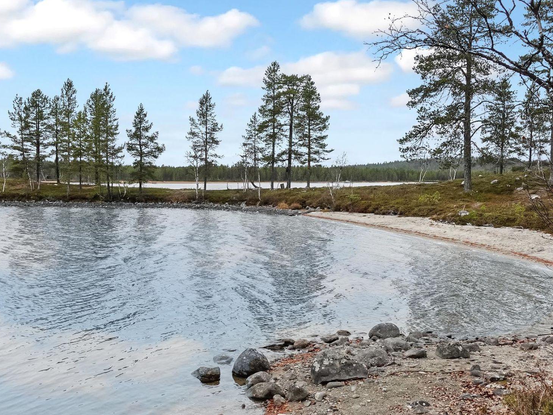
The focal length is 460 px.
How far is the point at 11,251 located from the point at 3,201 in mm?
57125

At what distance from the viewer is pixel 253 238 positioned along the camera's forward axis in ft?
122

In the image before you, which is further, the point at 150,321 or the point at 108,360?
the point at 150,321

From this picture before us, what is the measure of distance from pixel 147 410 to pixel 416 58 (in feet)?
26.8

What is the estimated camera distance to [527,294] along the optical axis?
1851 centimetres

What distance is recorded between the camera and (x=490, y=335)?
13355 mm

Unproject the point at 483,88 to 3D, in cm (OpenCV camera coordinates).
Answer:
(319, -183, 721)

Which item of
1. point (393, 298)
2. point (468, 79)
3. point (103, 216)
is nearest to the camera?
point (393, 298)

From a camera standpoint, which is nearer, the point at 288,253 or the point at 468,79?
the point at 288,253

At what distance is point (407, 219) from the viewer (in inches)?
1731

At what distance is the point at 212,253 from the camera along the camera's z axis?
99.0 ft

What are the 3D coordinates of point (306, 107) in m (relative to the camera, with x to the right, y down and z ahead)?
(4.98, -16.33, 76.97)

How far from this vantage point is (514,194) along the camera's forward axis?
142ft

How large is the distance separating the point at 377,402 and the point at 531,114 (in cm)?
561

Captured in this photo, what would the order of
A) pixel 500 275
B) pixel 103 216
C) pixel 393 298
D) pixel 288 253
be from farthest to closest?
pixel 103 216, pixel 288 253, pixel 500 275, pixel 393 298

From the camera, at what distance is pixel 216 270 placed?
81.3 feet

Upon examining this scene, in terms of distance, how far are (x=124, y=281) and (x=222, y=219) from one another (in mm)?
31998

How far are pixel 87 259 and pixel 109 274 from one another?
543 cm

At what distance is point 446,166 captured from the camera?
37.5 m

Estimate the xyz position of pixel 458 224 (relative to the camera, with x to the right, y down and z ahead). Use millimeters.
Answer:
(15154, 1474, 38405)

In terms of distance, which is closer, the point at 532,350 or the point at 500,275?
the point at 532,350

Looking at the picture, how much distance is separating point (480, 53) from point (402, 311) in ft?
38.8

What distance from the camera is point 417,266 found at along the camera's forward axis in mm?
25058
